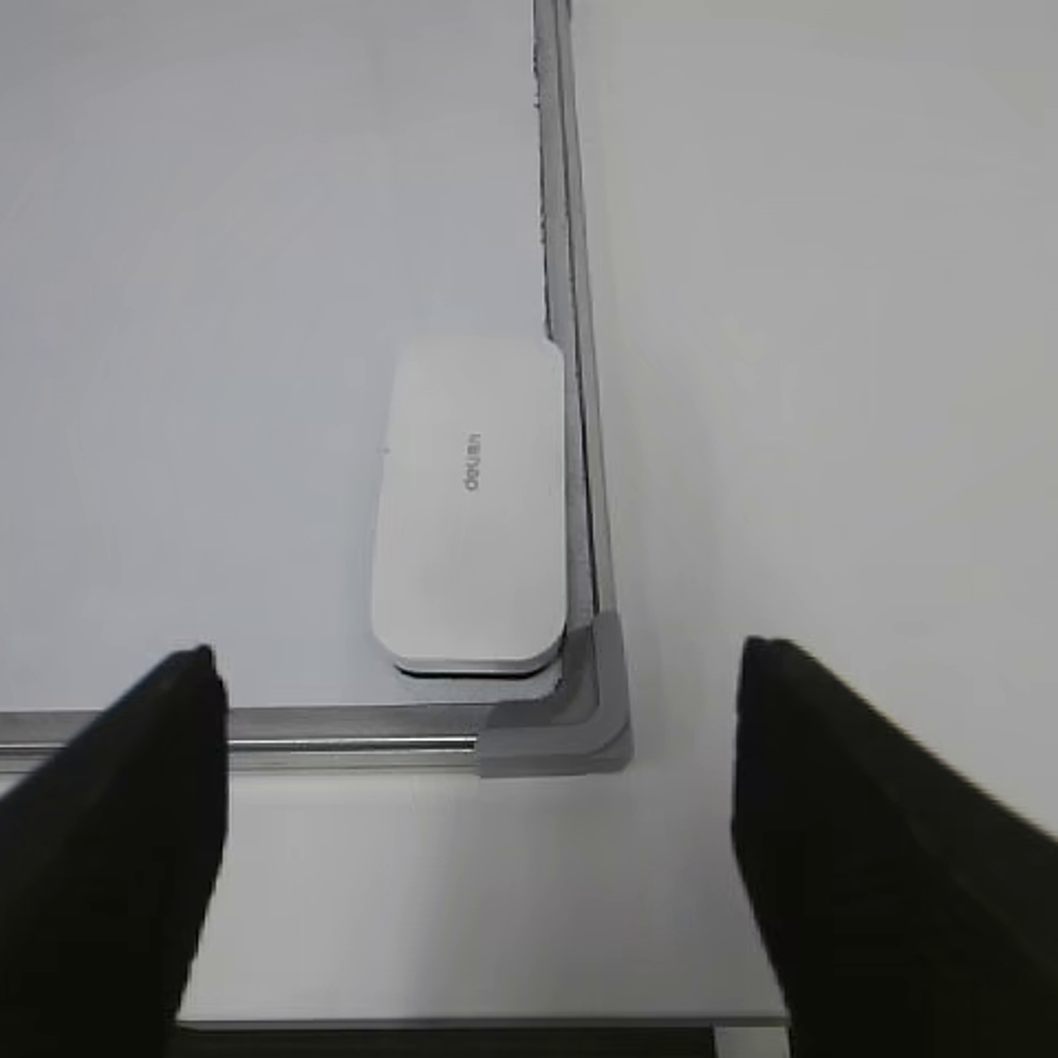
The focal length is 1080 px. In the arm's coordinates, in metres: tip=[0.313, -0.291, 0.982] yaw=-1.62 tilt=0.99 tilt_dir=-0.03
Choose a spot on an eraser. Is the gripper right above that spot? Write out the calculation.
Eraser: pixel (472, 501)
Spot straight below the gripper: (486, 990)
Gap right in the image ~ -0.001 m
Gap up in the image ~ 0.138 m
Image right, in the arm's axes = (cos(yaw), sin(yaw)) = (cos(-1.62), sin(-1.62)) = (-0.049, -0.999)
Image up, in the arm's axes = (-sin(yaw), cos(yaw)) = (0.999, -0.049)
Move = gap right * image right + gap up * image up = -0.001 * (-0.049, -0.999) + 0.138 * (0.999, -0.049) = (0.138, -0.006) m
New position = tip + move = (0.313, -0.291) + (0.138, -0.006) = (0.451, -0.297) m
Length of the move = sqrt(0.138**2 + (-0.006)**2) = 0.138 m
Lined up (within 0.02 m)? 0.138 >= 0.02, so no
